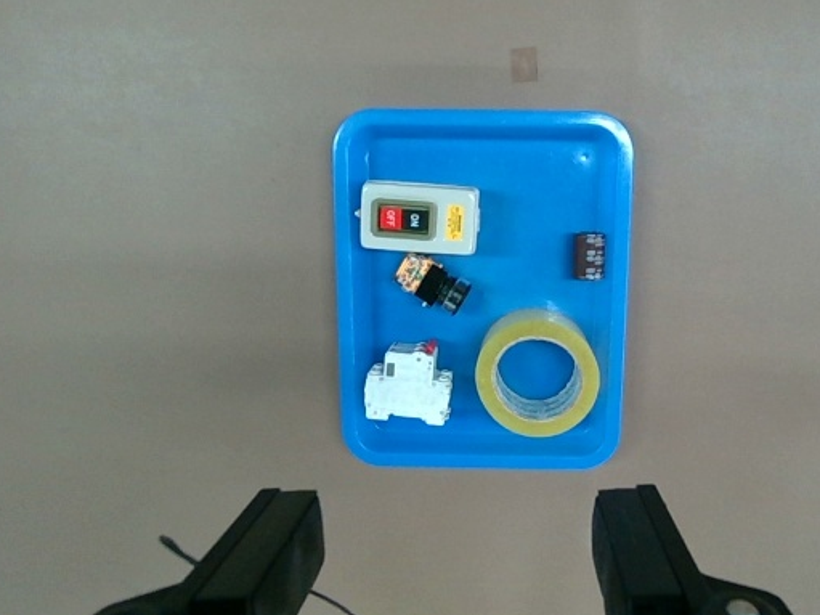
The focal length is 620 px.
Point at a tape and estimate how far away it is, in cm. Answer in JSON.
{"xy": [488, 374], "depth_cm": 55.4}
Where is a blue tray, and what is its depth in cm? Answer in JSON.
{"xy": [525, 199], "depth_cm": 57.2}
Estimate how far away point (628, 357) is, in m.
0.602
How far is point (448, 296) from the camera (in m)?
0.559
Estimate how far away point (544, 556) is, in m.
0.643
